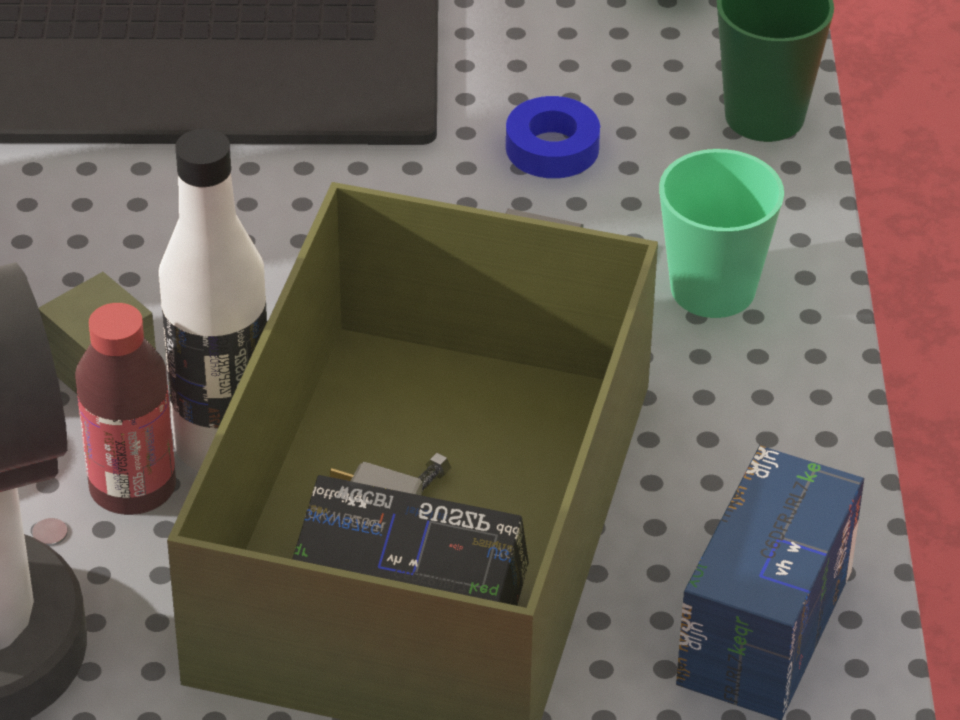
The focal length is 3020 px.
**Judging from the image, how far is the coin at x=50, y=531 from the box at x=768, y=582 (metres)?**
0.43m

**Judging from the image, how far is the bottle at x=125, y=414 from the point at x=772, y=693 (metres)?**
0.40m

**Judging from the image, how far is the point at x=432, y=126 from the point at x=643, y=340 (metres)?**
0.29m

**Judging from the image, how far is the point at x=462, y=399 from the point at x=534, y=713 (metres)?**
0.27m

